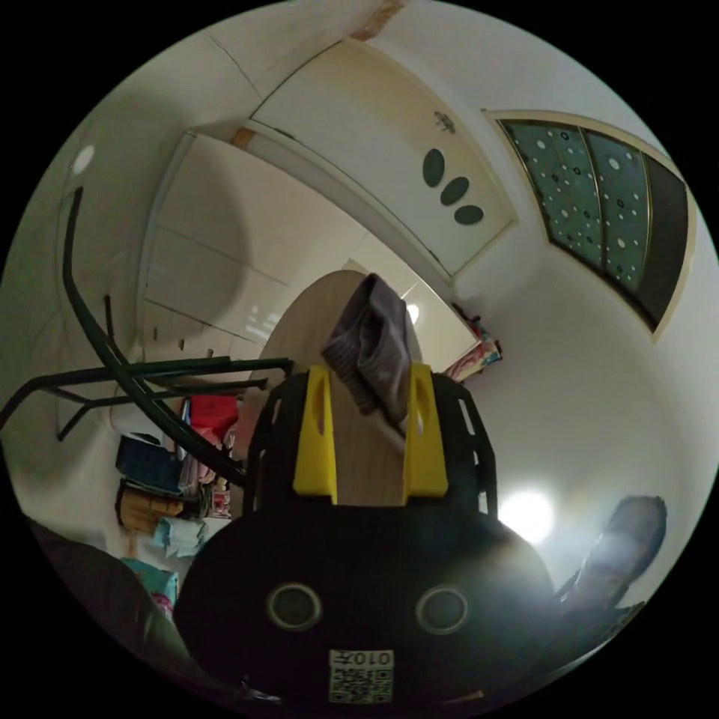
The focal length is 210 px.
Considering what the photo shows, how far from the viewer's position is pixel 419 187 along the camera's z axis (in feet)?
4.18

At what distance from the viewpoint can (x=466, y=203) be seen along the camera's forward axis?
1400mm
